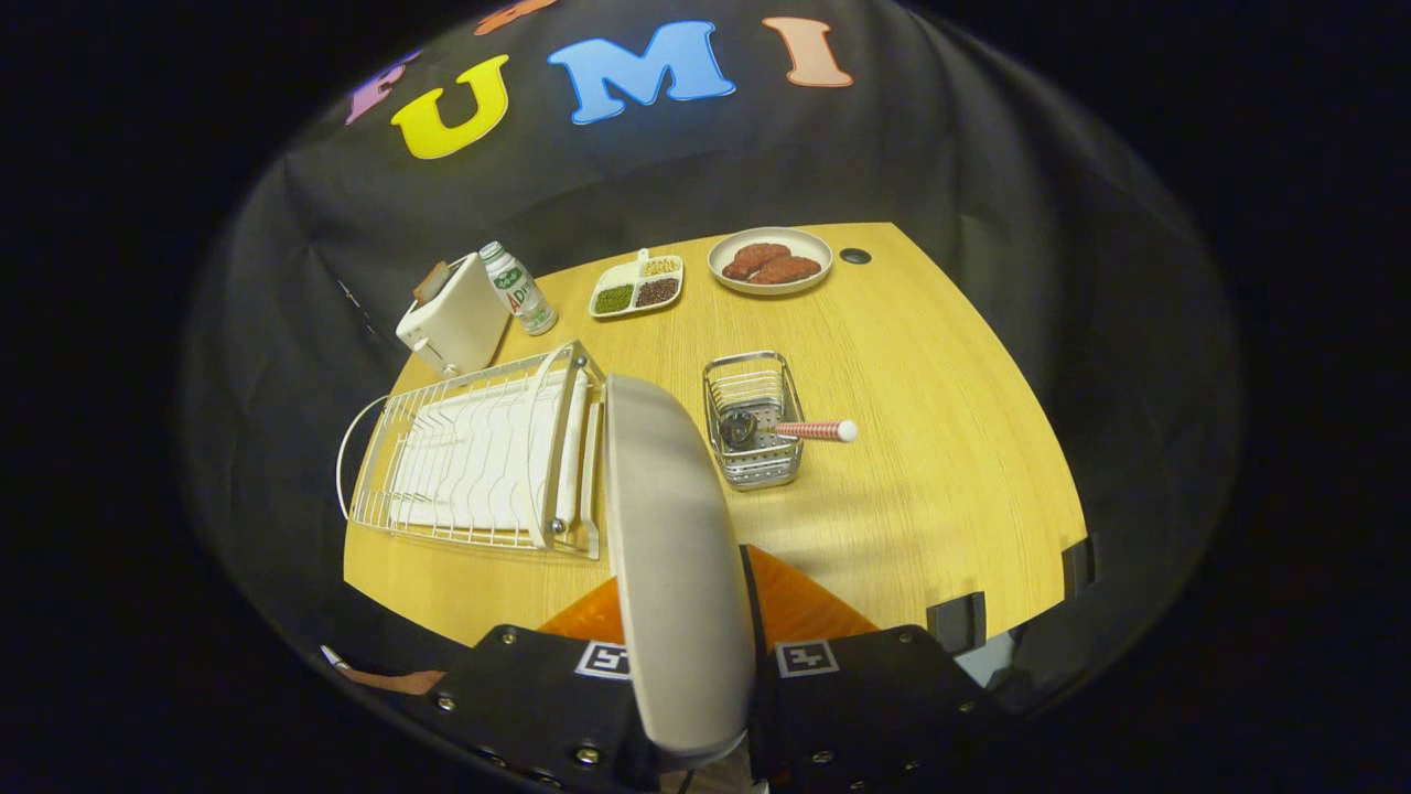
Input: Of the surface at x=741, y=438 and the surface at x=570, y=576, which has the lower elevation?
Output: The surface at x=570, y=576.
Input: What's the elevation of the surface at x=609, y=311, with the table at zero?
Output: 1.7 cm.
